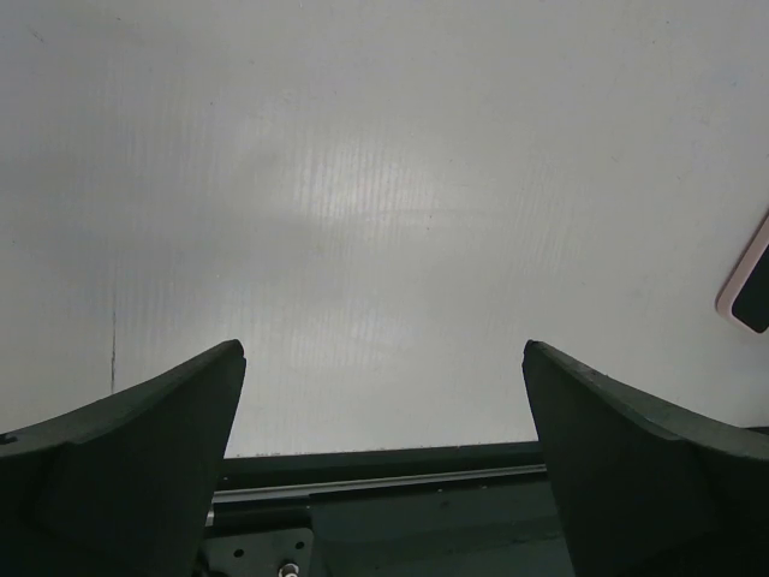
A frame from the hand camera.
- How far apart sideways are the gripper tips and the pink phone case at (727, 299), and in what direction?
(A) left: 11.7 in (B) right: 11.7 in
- (B) right: 11.7 in
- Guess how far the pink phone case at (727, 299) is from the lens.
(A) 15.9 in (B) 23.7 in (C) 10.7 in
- (A) 15.9 in
